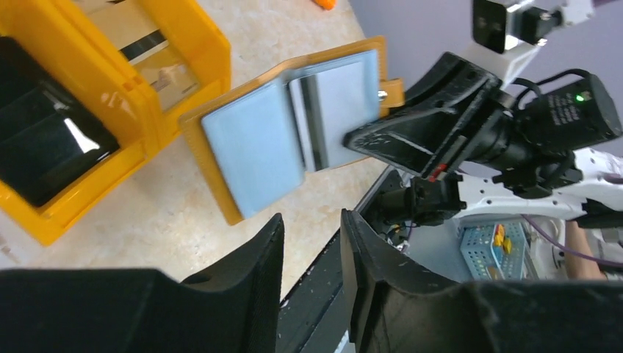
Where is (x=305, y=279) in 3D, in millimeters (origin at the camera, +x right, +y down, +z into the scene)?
(-16, 145, 449)

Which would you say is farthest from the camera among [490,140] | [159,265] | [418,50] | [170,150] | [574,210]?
[418,50]

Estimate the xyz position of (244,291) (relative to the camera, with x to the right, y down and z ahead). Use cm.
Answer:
(-1.6, 2.6, 7.0)

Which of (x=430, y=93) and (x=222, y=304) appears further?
(x=430, y=93)

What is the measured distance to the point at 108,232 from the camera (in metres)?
0.29

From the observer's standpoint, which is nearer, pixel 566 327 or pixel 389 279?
pixel 566 327

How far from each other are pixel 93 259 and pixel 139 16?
25.0 cm

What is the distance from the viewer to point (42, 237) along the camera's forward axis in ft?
0.75

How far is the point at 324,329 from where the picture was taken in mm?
449

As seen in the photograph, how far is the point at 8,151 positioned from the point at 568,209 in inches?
26.55

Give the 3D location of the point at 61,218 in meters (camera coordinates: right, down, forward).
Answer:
(-0.194, 0.032, 0.239)

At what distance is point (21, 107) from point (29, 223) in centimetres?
11.1

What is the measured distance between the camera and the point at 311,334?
43.2 centimetres

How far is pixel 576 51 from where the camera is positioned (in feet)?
1.91

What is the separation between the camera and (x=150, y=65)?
335 mm

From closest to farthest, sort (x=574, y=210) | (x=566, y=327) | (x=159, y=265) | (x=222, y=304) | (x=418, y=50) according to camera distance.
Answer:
(x=566, y=327) → (x=222, y=304) → (x=159, y=265) → (x=574, y=210) → (x=418, y=50)

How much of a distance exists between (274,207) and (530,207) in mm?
398

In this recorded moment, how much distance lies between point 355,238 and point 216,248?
0.30m

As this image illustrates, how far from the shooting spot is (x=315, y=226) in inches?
19.22

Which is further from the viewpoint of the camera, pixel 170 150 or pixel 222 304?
pixel 170 150

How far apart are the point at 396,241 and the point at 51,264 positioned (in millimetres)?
524

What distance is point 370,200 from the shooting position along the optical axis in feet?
1.96

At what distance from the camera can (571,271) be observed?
1.16 metres
